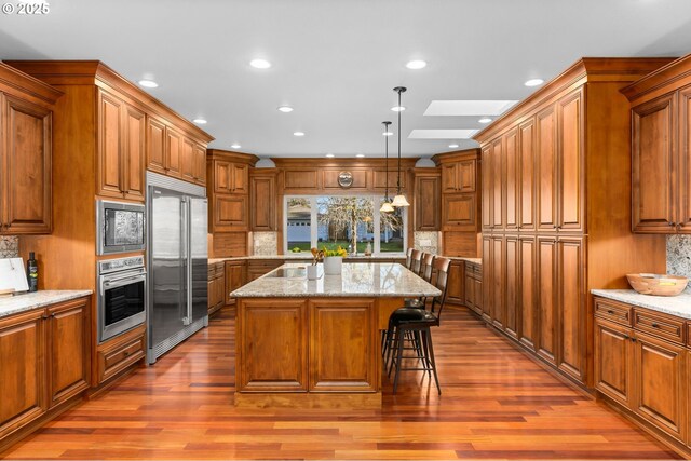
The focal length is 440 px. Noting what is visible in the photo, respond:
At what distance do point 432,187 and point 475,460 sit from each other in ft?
18.7

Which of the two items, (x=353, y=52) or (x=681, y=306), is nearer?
(x=681, y=306)

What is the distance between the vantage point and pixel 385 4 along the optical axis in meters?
2.57

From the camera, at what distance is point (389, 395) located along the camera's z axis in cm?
347

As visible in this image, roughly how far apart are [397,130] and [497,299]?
2459mm

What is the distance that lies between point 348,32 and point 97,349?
3.02m

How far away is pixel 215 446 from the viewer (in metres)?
2.70

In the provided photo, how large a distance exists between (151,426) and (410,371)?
2.18 metres

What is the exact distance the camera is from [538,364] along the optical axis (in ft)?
14.0

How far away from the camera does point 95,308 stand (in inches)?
136

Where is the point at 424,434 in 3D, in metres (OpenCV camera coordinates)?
(0.51, 1.30, 2.84)

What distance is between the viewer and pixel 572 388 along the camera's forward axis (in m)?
3.63

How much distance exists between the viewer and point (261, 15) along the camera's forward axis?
2689 mm

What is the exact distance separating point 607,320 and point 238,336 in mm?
2696

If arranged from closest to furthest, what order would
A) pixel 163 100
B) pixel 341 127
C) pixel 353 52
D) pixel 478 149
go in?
1. pixel 353 52
2. pixel 163 100
3. pixel 341 127
4. pixel 478 149

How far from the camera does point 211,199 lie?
7.12m

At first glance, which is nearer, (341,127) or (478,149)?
(341,127)

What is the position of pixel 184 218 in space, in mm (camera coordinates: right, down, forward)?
(-1825, -134, 5023)

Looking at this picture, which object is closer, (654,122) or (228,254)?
(654,122)

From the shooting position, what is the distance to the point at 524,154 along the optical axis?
452cm

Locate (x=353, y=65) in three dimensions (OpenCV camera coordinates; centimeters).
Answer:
(6, -130, 350)

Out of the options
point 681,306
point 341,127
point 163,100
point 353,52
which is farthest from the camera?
point 341,127

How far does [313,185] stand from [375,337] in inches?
197
